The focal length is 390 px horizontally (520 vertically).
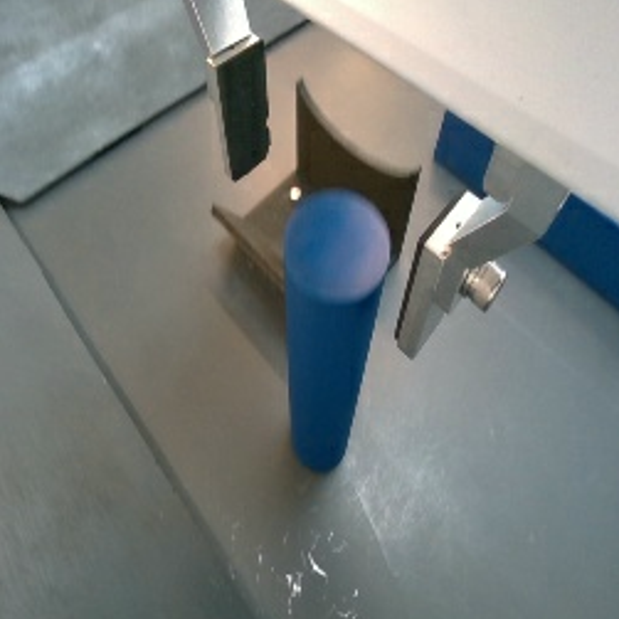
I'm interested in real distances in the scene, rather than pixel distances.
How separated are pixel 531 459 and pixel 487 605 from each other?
8.1cm

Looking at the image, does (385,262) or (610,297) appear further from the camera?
(610,297)

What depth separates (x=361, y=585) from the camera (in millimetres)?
230

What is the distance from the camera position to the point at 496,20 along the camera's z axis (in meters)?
0.066

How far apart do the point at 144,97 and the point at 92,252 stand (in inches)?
5.86

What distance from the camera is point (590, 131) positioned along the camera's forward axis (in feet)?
0.204

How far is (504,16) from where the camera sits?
0.213 feet

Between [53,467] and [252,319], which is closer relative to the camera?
[53,467]

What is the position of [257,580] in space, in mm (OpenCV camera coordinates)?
(-31, 123, 231)

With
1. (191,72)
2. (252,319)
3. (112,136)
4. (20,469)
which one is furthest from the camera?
(191,72)

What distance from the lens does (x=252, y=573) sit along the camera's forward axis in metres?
0.232

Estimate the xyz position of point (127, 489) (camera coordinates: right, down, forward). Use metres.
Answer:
(-0.107, 0.079, 0.222)

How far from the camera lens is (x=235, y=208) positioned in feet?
1.182

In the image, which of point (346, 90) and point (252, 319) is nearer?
point (252, 319)

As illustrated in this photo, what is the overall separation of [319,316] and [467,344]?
7.91 inches

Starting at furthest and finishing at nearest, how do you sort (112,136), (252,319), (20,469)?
(112,136) → (252,319) → (20,469)

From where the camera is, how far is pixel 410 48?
0.256ft

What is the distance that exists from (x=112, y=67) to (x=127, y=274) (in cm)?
18.1

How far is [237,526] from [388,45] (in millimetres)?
227

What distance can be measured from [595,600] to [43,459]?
32.2 centimetres

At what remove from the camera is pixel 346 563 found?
0.773 ft

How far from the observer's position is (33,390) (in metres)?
0.231

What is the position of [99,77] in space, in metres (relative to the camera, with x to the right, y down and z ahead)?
(-0.212, -0.176, 0.382)
